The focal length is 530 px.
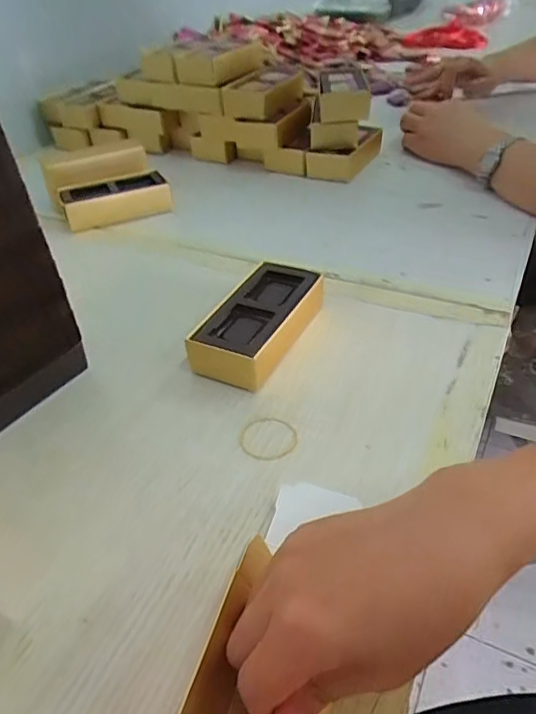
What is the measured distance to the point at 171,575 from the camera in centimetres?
26.7

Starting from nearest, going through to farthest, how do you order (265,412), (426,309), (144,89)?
(265,412) < (426,309) < (144,89)

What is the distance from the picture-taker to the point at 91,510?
295 millimetres

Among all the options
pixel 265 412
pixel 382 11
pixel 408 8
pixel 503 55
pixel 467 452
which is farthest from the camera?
pixel 408 8

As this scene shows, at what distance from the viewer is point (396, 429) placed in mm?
335

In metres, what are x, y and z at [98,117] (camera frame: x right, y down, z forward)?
(-0.239, -0.337, 0.749)

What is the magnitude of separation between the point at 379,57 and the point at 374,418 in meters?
1.045

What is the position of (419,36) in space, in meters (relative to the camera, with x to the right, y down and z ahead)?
(0.350, -0.740, 1.228)

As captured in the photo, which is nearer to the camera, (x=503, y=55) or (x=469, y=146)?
(x=469, y=146)

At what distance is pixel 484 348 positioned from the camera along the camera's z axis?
0.381 metres

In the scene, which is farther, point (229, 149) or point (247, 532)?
point (229, 149)

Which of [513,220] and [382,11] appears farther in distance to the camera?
[382,11]

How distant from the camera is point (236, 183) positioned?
66.6 centimetres

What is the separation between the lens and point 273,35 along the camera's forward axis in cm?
115.4

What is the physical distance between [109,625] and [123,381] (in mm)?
173

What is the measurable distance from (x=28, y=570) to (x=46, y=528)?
2.4cm

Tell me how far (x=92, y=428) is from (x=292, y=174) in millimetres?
436

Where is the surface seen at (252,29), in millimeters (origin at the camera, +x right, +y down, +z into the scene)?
(-31, -685, 1111)

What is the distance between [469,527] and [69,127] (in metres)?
0.789

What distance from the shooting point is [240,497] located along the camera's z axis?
0.299m

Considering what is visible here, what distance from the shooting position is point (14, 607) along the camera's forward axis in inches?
10.00

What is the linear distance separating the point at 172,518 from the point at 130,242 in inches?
13.40

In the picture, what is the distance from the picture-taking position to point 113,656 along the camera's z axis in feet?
0.791
